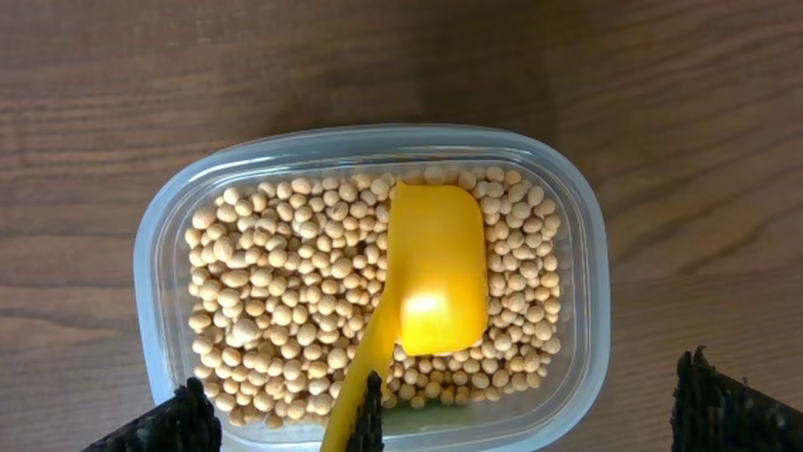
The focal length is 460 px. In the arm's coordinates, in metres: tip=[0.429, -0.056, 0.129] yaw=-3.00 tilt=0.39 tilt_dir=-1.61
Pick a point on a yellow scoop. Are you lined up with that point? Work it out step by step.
Yellow scoop: at (431, 311)
Going straight down, the gripper lands at: (419, 346)
Offset right in the picture ~ 0.004 m
Offset up in the picture ~ 0.014 m
Picture right, in the arm's axes = (cos(yaw), sin(yaw)) = (cos(-3.00), sin(-3.00)) = (-0.990, -0.141)
Picture up, in the arm's axes = (-sin(yaw), cos(yaw)) = (0.141, -0.990)
Move = offset right * picture right + offset up * picture up = 0.004 * (-0.990, -0.141) + 0.014 * (0.141, -0.990) = (-0.002, -0.014) m
Target = tip + move = (0.429, -0.056) + (-0.002, -0.014) = (0.427, -0.070) m
Length of the move = sqrt((-0.002)**2 + (-0.014)**2) = 0.014 m
Lined up (within 0.02 m)? 0.014 < 0.02, so yes
